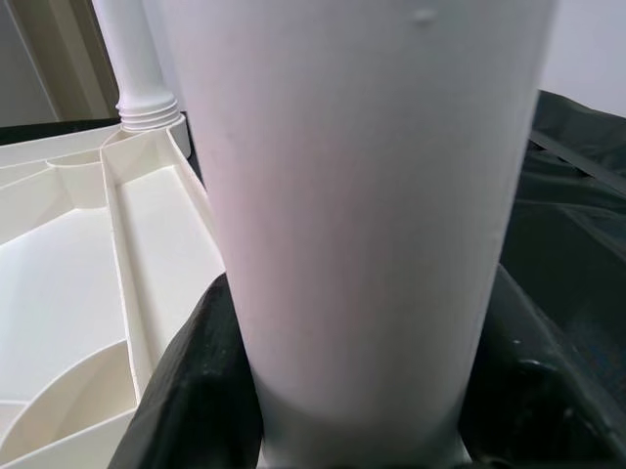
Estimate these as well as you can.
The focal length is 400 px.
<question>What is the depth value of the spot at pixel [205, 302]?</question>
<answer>69 millimetres</answer>
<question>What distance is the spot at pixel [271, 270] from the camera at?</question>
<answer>51 millimetres</answer>
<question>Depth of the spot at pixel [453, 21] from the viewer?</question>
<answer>41 millimetres</answer>
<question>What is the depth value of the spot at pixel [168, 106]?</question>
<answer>317 millimetres</answer>
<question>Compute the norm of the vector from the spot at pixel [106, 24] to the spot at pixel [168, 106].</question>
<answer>70 millimetres</answer>
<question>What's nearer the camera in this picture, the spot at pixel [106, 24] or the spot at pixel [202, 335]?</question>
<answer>the spot at pixel [202, 335]</answer>
